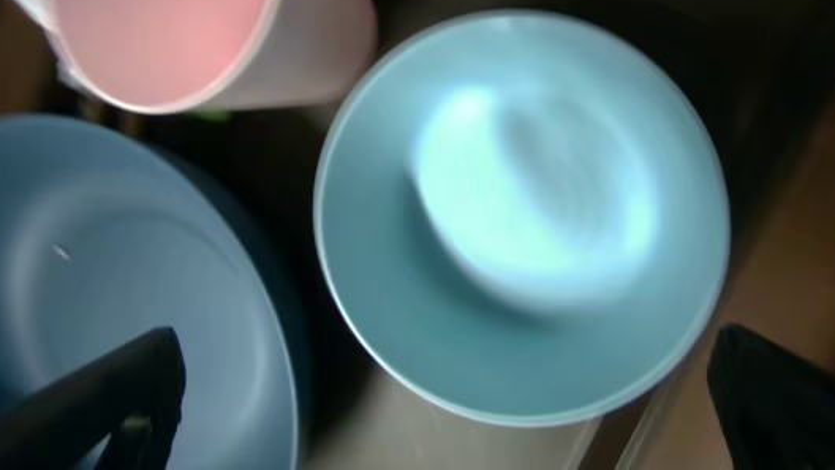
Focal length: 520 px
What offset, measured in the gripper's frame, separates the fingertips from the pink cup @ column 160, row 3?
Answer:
85 millimetres left, then 57 millimetres up, then 85 millimetres forward.
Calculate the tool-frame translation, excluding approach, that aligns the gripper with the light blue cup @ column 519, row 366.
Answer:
23 millimetres right, then 55 millimetres down.
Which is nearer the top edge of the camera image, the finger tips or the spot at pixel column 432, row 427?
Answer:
The finger tips.
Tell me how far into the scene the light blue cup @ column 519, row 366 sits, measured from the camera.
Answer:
Approximately 171 millimetres.
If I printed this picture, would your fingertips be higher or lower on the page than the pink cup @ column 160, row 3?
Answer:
Lower.
